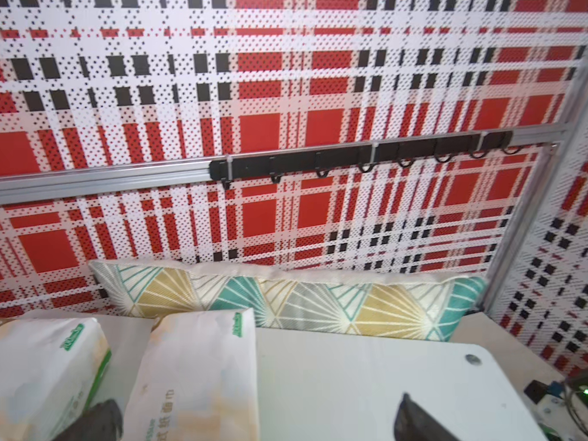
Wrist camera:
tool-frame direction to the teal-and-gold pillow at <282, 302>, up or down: Down.
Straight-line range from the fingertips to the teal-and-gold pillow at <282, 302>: 0.232 m.
